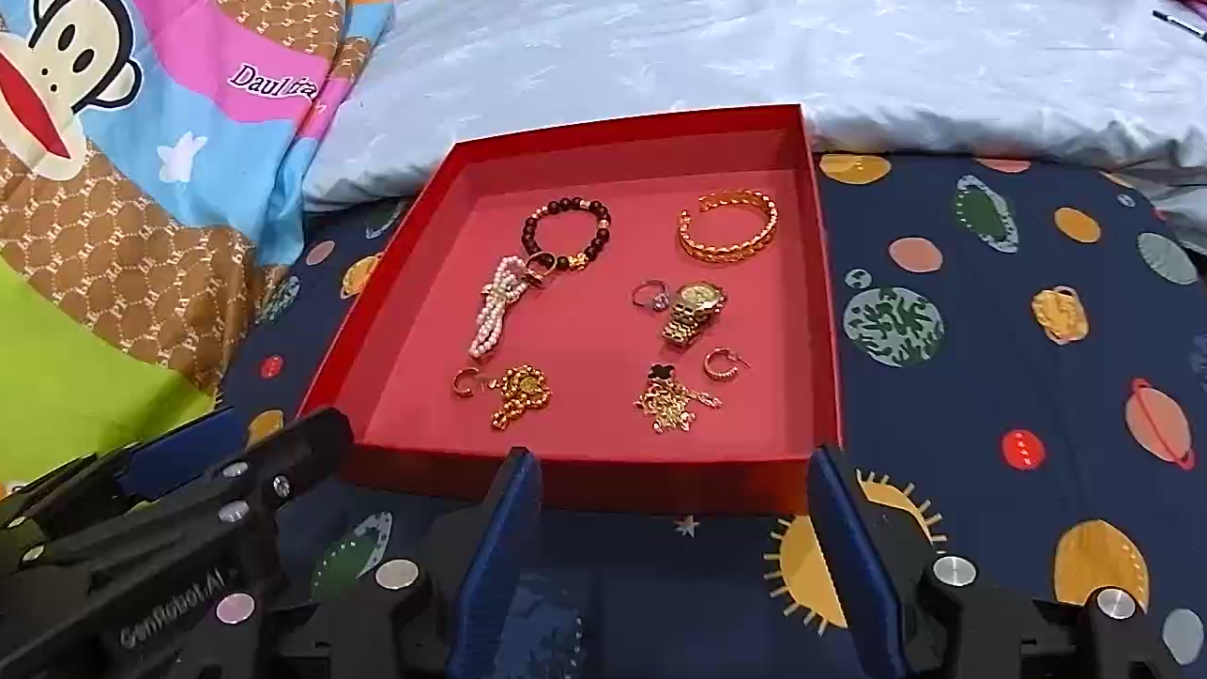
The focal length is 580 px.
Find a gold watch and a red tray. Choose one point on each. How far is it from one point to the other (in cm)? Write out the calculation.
Gold watch: at (698, 300), depth: about 28.7 cm
Red tray: at (396, 351), depth: about 31.2 cm
Offset in the image plane: about 17.6 cm
Depth offset = 31.2 - 28.7 = 2.5 cm
Distance = sqrt(offset in the image plane^2 + depth offset^2) = sqrt(17.6^2 + 2.5^2) = 17.8 cm
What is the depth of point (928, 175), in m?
0.35
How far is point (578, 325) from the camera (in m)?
0.31
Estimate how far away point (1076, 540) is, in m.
0.18
